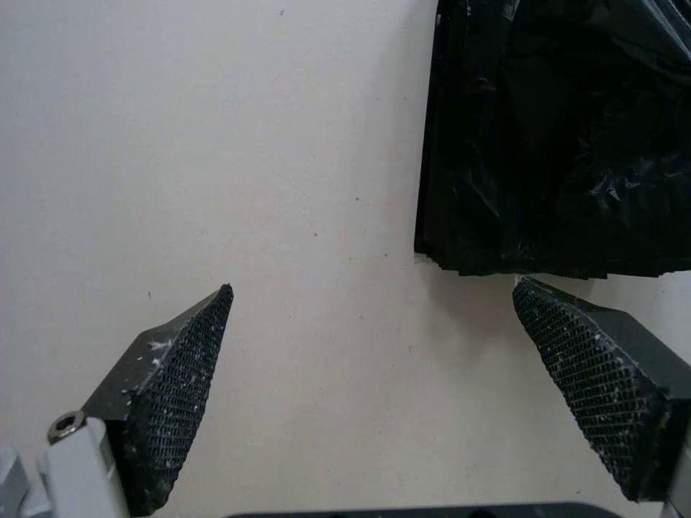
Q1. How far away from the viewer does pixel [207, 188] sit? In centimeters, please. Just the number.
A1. 51.3

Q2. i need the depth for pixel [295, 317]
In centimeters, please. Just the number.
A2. 53.7

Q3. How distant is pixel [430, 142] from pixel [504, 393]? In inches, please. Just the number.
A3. 12.5

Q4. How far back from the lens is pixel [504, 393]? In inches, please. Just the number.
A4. 21.8

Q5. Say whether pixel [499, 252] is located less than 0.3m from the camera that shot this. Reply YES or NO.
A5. NO

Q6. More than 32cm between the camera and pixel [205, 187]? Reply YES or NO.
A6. YES

